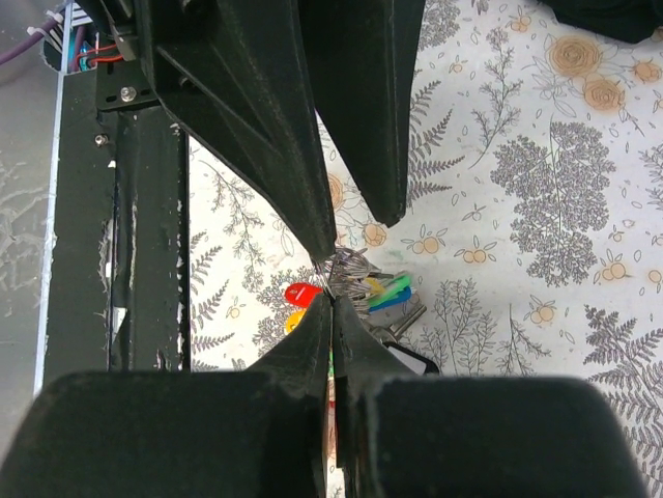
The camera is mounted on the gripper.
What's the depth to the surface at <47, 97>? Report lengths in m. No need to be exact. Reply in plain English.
The surface at <47, 97> appears at a camera distance of 0.39m.

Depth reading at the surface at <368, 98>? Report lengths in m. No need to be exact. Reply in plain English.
In this image, the depth of the surface at <368, 98> is roughly 0.13m.

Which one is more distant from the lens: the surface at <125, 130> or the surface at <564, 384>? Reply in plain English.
Between the surface at <564, 384> and the surface at <125, 130>, the one that lies farther from the camera is the surface at <125, 130>.

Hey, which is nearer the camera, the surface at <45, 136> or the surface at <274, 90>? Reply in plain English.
Of the surface at <45, 136> and the surface at <274, 90>, the one in front from the camera's view is the surface at <274, 90>.

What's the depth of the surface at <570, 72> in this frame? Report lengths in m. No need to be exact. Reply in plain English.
The surface at <570, 72> has a depth from the camera of 0.33m.

